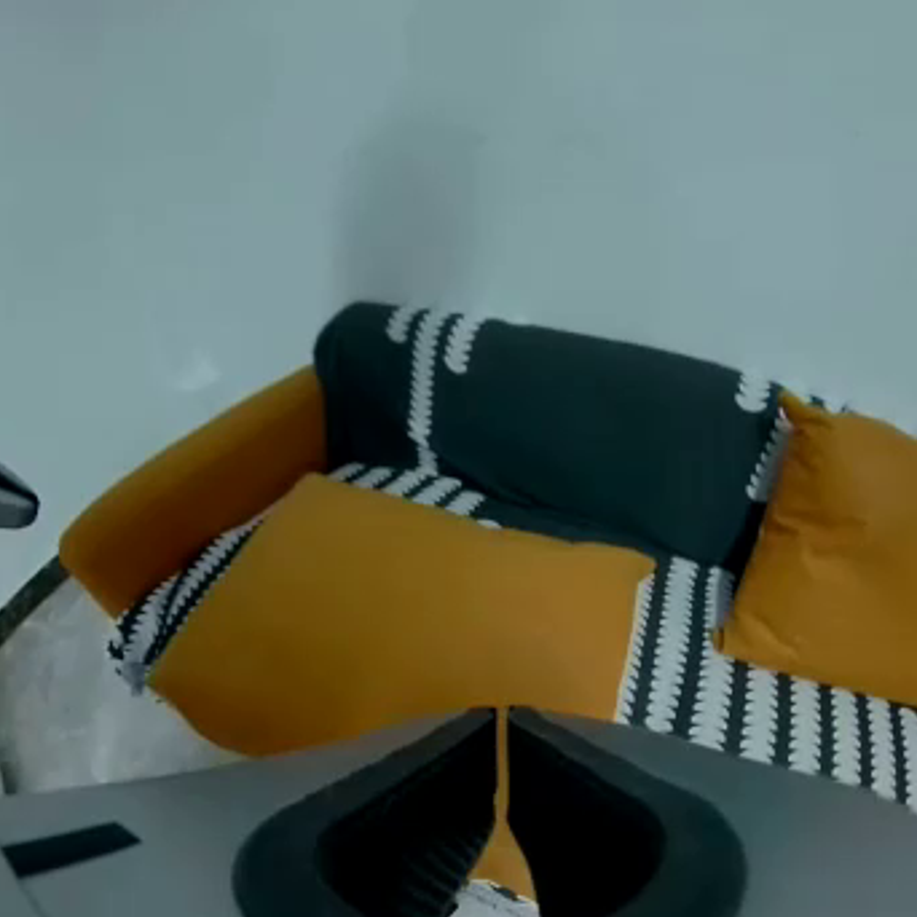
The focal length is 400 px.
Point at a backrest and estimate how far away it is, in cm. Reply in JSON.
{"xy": [652, 443], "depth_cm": 56.1}
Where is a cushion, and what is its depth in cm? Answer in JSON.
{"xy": [848, 559], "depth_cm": 35.7}
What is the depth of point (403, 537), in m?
0.461
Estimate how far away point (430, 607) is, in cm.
39.8
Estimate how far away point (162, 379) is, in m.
0.990
